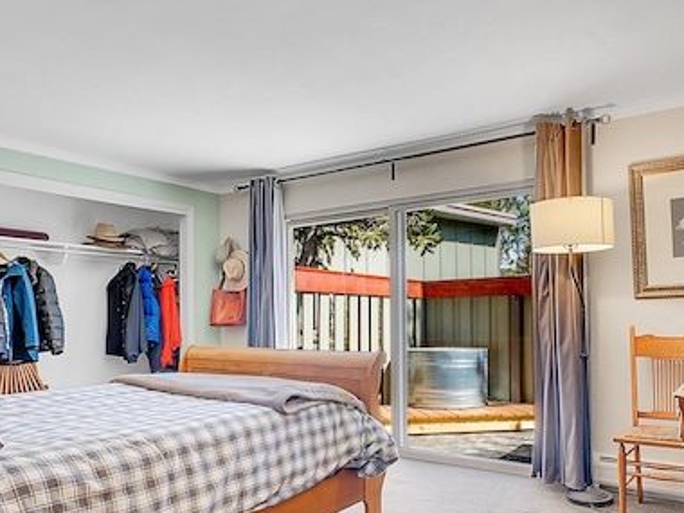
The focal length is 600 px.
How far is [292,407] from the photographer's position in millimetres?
2388

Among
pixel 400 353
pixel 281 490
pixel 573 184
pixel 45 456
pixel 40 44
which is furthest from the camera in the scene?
pixel 400 353

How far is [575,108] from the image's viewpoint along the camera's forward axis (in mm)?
3554

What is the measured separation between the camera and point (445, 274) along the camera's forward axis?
14.5ft

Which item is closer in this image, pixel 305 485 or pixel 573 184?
pixel 305 485

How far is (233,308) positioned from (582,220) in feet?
10.6

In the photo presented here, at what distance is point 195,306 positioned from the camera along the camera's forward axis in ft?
17.6

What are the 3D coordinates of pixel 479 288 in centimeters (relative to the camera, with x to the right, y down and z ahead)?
(100, 24, 428)

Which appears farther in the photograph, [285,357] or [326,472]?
[285,357]

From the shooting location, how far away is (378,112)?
3671 millimetres

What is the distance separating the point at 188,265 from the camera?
5.41 m

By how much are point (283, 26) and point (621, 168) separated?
2.12 m

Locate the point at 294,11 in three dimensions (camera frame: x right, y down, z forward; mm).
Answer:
(-182, -971, 2527)

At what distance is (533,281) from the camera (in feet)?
11.9

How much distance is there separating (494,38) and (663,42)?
2.55 ft

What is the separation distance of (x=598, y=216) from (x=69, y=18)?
2.56 metres

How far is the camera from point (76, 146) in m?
4.48

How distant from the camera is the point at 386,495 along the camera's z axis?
3.30m

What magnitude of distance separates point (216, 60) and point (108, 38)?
1.53ft

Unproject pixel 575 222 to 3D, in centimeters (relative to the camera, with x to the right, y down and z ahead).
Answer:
(119, -17, 302)

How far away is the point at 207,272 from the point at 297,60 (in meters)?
2.92

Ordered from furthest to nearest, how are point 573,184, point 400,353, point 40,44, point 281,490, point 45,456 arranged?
point 400,353 > point 573,184 > point 40,44 > point 281,490 > point 45,456

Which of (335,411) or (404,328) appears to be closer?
(335,411)
